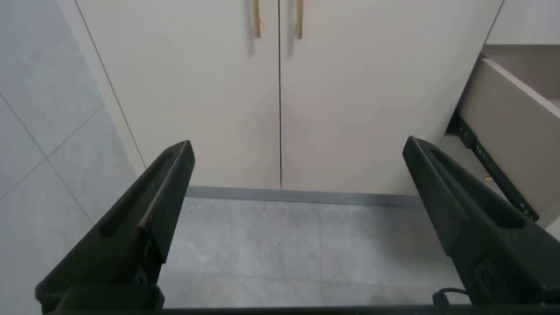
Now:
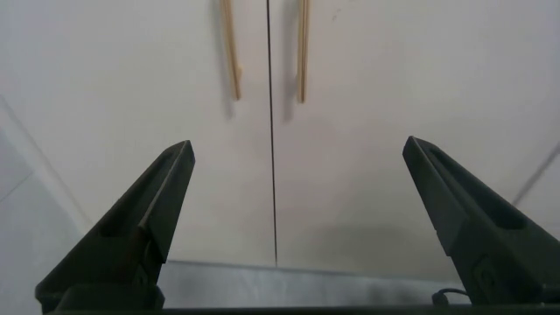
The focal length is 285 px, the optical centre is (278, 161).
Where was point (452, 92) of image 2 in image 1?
[397, 32]
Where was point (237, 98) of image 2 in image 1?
[257, 36]
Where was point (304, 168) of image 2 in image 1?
[301, 95]
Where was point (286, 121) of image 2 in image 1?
[289, 56]
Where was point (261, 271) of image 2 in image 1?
[268, 203]
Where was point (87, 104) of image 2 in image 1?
[155, 44]
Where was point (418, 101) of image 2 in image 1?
[375, 39]
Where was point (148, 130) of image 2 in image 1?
[194, 65]
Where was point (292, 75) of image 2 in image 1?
[293, 21]
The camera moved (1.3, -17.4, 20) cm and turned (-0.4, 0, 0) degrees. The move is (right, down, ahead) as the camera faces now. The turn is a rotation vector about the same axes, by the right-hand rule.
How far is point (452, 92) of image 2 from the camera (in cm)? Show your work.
Same point in image 1: (397, 32)
Lens distortion: small
Corrected for the turn = (397, 32) rotated by (0.4, 0, 0) degrees = (397, 30)
Shift in y = 30 − 92 = -62 px
Pixels from centre = 30 − 161 = -131 px
Depth = (focal length × move down − pixels from centre × move ahead) ÷ shift = (285 × (-17.4) − (-131) × 20) ÷ (-62) = (-4959 − (-2620)) ÷ (-62) = -2339 ÷ (-62) = 37.7 cm
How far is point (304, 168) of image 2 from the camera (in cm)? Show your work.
Same point in image 1: (301, 95)
Lens distortion: small
Corrected for the turn = (301, 95) rotated by (0.4, 0, 0) degrees = (301, 93)
Shift in y = 93 − 168 = -75 px
Pixels from centre = 93 − 161 = -68 px
Depth = (focal length × move down − pixels from centre × move ahead) ÷ shift = (285 × (-17.4) − (-68) × 20) ÷ (-75) = (-4959 − (-1360)) ÷ (-75) = -3599 ÷ (-75) = 48.0 cm
